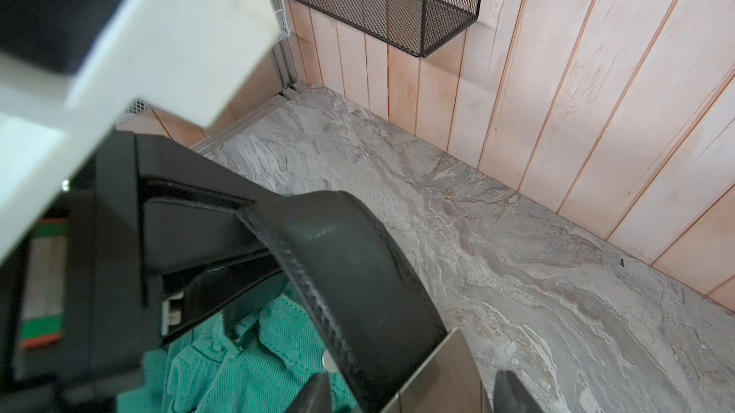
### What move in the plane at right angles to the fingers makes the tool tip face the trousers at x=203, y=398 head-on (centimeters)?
left 22 cm and down 24 cm

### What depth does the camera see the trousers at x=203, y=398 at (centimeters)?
35 cm

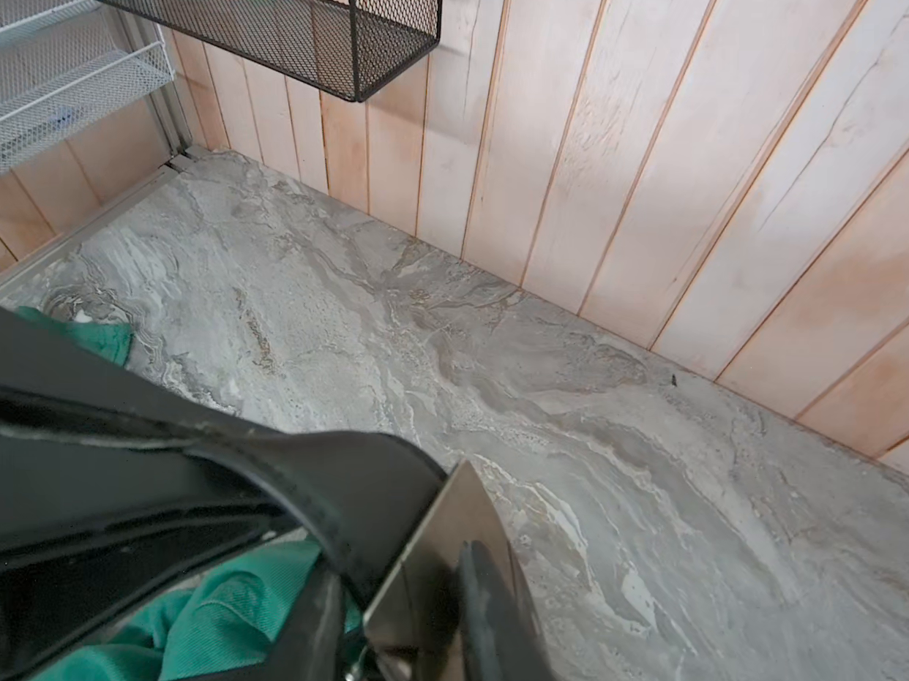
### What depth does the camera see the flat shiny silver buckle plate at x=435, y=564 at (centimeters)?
9 cm

